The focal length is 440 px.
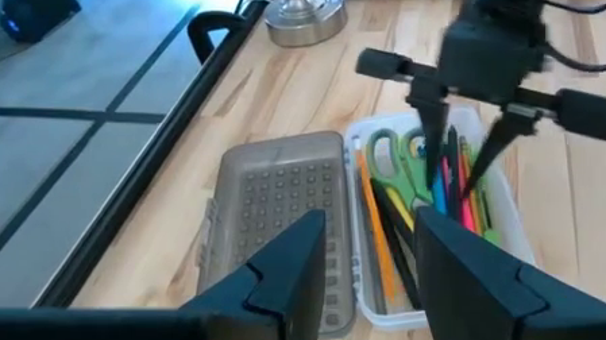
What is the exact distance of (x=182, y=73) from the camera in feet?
7.496

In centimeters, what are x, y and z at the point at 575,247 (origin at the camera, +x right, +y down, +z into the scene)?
(22.5, 6.4, 34.7)

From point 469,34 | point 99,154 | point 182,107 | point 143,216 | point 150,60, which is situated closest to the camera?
point 469,34

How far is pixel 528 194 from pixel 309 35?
390 millimetres

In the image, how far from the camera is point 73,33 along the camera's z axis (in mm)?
2980

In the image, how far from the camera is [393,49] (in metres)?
0.591

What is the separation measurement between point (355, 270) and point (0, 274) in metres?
1.719

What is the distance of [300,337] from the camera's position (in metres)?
0.072

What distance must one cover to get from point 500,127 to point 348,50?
34.8 centimetres

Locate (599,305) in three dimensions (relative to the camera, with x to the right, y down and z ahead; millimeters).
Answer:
(41, 19, 58)

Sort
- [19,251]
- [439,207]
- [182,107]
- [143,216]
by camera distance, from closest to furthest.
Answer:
[439,207]
[143,216]
[182,107]
[19,251]

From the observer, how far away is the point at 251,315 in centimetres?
5.9

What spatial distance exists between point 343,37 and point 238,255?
380 mm

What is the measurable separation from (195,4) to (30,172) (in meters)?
1.436

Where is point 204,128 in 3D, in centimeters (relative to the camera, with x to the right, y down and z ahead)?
(-12.7, -5.4, 57.6)

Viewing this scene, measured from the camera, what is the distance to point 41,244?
1.690 metres

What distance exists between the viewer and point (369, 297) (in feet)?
1.155

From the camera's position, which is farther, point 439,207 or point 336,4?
point 336,4

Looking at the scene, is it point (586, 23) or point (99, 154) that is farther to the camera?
point (99, 154)

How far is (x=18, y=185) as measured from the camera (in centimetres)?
197.2

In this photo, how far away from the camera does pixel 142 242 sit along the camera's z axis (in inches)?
18.54

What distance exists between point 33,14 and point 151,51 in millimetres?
1099

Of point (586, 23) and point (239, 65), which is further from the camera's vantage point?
point (239, 65)
